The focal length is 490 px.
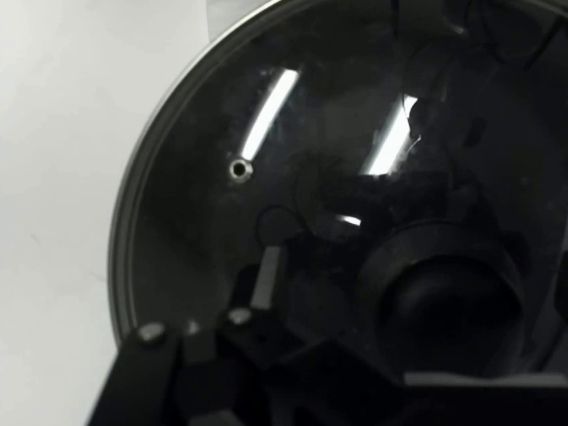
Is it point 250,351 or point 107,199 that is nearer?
point 250,351

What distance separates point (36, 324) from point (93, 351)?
1.64 inches

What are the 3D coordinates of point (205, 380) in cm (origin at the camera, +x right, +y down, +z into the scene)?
(-1.7, 3.7, 11.2)

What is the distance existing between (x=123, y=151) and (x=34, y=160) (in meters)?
0.06

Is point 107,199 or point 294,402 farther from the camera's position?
point 107,199

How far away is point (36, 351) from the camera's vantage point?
0.35m

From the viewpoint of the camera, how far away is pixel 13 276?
345 mm

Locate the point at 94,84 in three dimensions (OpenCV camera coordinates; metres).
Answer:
(-0.117, -0.080, 0.321)

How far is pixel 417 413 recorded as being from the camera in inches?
3.06

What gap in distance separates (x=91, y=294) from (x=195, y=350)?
0.832 ft

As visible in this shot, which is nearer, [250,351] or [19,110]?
[250,351]

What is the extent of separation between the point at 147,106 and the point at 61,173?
71mm

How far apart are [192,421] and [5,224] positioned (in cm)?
28.5

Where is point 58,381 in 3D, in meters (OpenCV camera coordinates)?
(-0.152, 0.115, 0.351)

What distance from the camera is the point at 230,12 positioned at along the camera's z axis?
0.986 ft

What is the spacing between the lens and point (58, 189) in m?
0.33

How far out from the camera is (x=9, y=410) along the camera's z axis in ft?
1.17

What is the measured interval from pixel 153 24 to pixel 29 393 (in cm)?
26.0

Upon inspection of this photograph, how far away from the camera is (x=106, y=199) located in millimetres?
331

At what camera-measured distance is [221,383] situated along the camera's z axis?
0.11 metres

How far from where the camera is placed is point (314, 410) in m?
0.09
